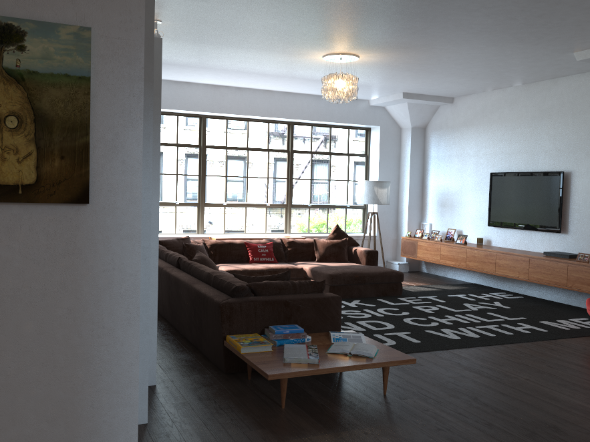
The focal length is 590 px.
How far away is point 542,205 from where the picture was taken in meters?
8.16

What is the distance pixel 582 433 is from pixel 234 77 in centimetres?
651

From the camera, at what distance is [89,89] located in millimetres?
2000

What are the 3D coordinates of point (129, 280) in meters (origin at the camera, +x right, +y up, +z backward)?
(-0.60, -0.22, -2.13)

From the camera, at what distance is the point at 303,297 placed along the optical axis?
4.71 m

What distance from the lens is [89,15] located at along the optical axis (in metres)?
2.01

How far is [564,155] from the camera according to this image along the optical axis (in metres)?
7.92

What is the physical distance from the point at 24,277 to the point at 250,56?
18.4 feet

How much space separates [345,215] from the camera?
10750 mm

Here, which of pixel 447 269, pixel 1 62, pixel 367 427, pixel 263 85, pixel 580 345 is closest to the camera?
pixel 1 62

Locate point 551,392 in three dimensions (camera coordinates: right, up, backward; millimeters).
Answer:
(1837, -1233, -4309)

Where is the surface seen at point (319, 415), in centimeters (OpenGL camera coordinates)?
(15, -122, -371)

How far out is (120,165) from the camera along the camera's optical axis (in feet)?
6.85

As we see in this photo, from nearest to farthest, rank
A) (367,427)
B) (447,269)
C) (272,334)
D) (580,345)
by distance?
(367,427), (272,334), (580,345), (447,269)

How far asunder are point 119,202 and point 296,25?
4.11 meters

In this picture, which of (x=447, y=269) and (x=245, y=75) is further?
(x=447, y=269)

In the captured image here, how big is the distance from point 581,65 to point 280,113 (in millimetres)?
4424

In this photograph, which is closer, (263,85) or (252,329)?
(252,329)

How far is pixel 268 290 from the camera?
4.75m

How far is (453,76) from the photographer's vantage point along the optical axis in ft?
26.5

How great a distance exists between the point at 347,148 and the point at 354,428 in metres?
7.62

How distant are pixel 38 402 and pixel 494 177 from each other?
26.4ft

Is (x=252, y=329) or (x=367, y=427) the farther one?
(x=252, y=329)
